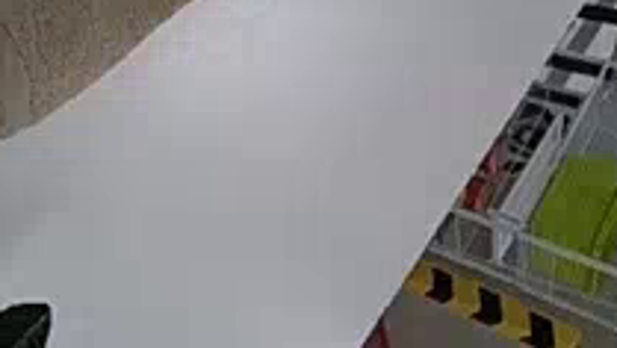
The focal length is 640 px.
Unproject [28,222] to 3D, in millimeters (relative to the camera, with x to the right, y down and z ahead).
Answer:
(-123, 21, 282)

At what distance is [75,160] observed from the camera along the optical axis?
29.1 cm

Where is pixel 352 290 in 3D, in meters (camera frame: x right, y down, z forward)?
(0.038, 0.101, 0.563)

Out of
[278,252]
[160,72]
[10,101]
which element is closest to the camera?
[10,101]

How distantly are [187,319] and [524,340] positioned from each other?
209.0 cm

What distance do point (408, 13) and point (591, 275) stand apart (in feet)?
4.53

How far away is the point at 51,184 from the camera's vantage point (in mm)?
285

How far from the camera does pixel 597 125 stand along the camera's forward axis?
7.221 feet

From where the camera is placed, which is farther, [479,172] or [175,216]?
[479,172]

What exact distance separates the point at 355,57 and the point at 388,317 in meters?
2.53

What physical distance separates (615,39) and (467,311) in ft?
11.63

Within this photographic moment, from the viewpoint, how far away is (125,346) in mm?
356

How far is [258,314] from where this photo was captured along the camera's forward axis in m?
0.46

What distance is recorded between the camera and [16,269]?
28.4cm

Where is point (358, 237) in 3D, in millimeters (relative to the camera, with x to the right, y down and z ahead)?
(42, 53, 543)

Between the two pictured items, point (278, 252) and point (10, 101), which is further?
point (278, 252)

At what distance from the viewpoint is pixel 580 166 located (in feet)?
5.79

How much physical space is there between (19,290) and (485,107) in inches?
20.89

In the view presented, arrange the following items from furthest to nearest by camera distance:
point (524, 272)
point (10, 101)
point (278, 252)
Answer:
point (524, 272)
point (278, 252)
point (10, 101)

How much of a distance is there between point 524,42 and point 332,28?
39.1cm

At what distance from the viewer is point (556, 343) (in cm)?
219.5

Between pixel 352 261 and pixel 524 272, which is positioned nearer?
pixel 352 261

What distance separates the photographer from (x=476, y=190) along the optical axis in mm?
1856
